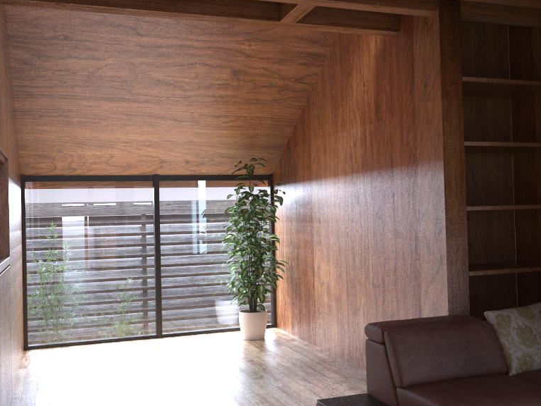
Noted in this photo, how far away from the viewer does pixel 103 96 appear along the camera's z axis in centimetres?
497

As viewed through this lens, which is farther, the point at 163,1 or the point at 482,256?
the point at 482,256

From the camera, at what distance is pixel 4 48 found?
3.98 meters

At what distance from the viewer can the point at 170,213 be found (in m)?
6.07

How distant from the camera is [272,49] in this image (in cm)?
488

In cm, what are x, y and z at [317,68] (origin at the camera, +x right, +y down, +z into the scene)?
(39, -112, 516)

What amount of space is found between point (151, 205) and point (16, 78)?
1.82 metres

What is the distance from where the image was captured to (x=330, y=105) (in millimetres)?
5025

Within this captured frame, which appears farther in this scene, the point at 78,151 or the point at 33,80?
the point at 78,151

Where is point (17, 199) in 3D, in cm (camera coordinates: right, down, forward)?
(-205, -3, 511)

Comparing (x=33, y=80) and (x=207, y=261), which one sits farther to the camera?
(x=207, y=261)

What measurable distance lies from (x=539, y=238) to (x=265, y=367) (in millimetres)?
2151

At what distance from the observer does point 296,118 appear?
568 cm

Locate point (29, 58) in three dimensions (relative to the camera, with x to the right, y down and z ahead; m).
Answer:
(-1.73, -1.04, 4.50)

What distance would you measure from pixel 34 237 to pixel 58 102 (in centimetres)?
140

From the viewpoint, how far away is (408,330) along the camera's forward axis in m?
3.10

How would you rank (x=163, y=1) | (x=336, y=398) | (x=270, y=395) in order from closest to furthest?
(x=336, y=398), (x=163, y=1), (x=270, y=395)

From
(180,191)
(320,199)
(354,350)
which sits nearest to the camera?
(354,350)

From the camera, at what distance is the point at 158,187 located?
6.01 meters

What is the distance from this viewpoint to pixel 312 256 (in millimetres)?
5433

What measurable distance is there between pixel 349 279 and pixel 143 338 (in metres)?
2.27

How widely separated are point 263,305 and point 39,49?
3253 millimetres

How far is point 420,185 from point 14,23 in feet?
9.46
